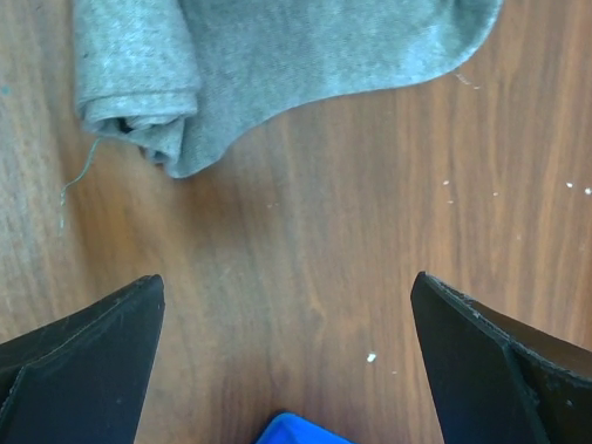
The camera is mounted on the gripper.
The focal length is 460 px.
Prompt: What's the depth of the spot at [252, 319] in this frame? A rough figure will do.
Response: about 0.22 meters

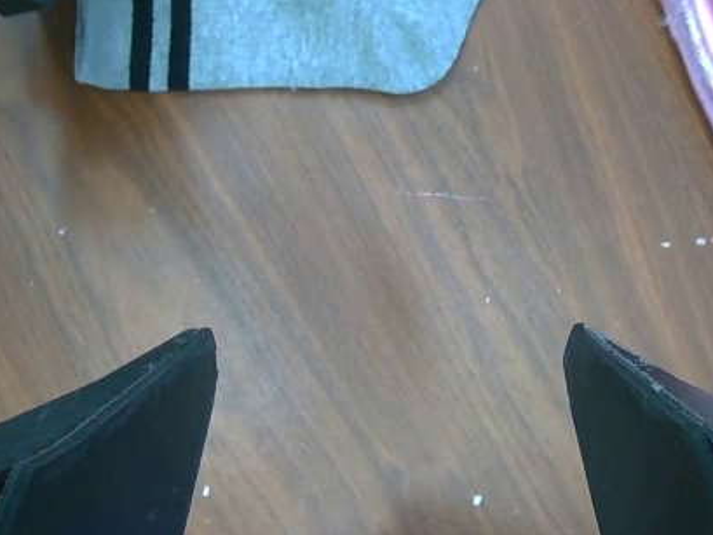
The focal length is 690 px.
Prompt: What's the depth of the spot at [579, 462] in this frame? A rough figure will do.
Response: about 0.36 meters

